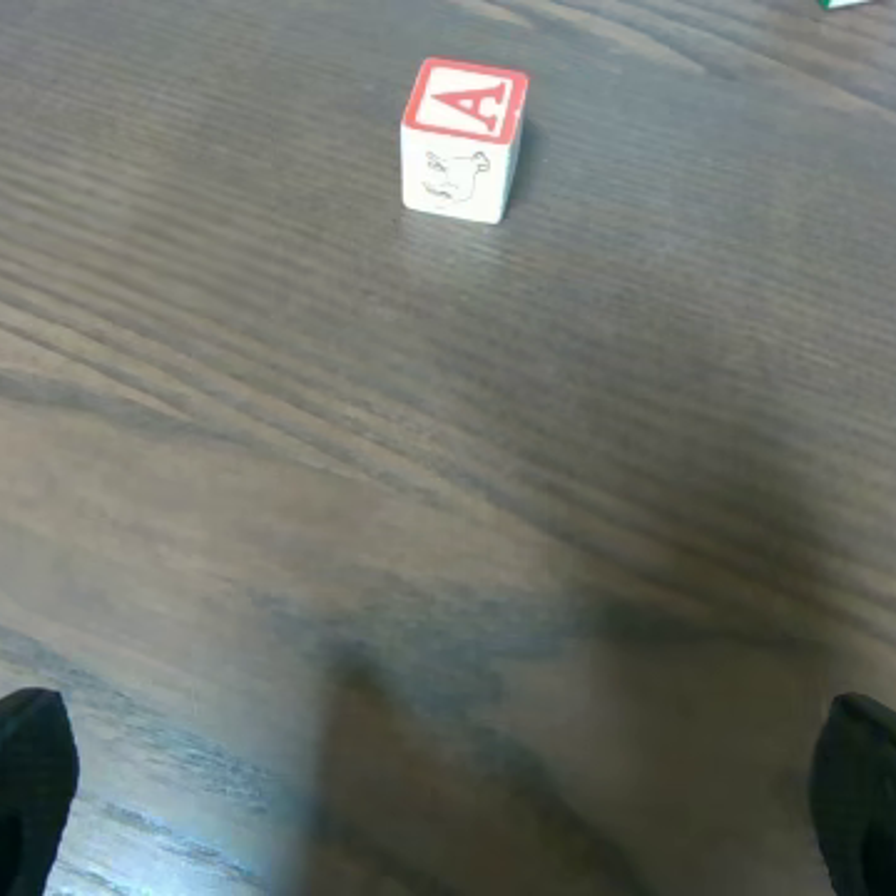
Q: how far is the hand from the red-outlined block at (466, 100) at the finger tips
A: About 18.0 cm straight-line.
